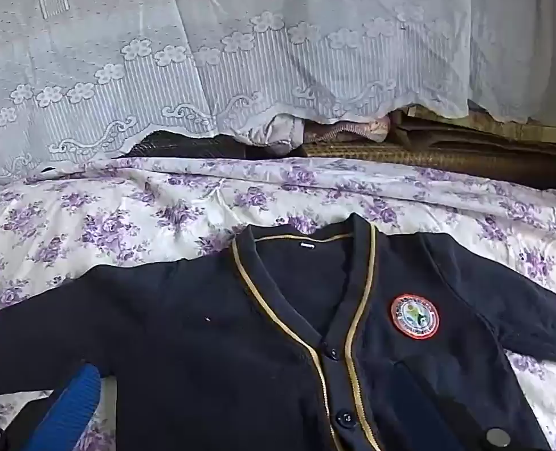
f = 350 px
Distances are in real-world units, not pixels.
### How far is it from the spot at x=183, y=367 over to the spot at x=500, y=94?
67.6 cm.

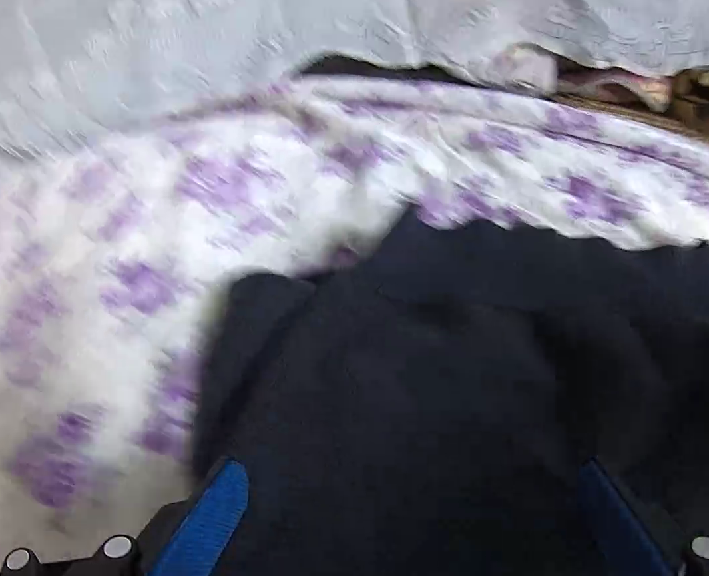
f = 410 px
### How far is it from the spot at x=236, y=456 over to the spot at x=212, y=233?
14.5 cm.

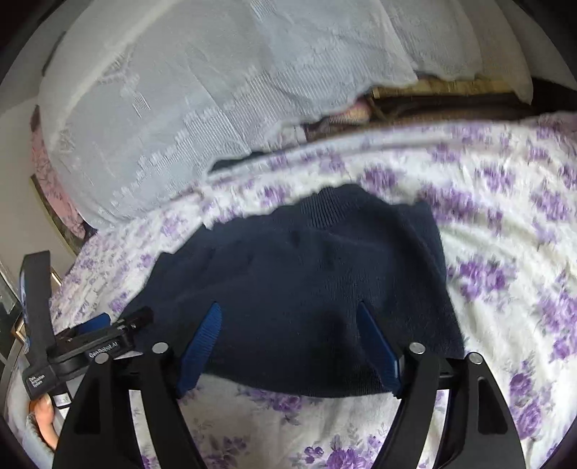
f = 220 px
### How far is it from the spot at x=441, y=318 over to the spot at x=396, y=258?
6.2 cm.

